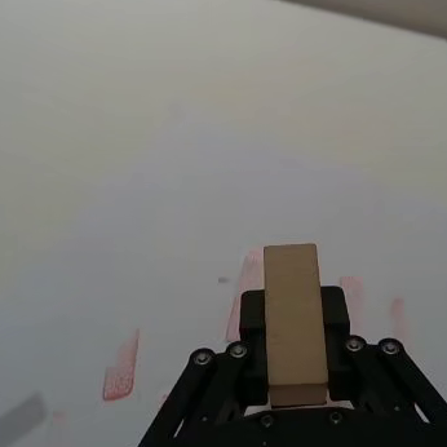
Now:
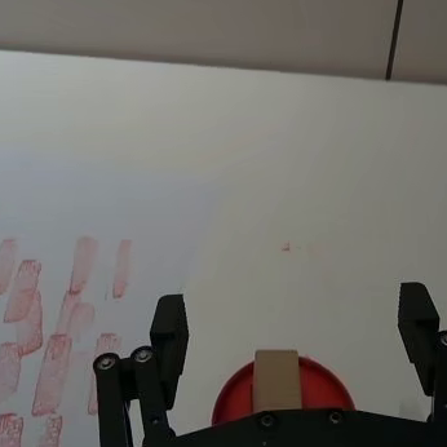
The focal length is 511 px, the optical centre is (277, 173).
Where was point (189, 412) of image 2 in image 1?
out of view
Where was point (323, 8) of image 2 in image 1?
out of view
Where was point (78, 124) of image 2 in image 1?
[317, 122]
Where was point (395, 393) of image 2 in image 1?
out of view
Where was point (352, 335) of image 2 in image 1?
out of view
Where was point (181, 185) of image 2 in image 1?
out of view
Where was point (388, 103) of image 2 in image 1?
out of view
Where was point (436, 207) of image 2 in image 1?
out of view
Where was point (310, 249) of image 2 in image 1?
out of view
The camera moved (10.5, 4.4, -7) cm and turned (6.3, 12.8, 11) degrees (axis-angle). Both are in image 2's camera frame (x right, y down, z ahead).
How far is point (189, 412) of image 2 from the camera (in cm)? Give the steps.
Same point in image 1: out of view, so can't triangulate
Depth by eye ≈ 23.7 cm
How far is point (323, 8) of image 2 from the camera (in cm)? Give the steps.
Same point in image 1: out of view, so can't triangulate
Depth by eye ≈ 43.7 cm
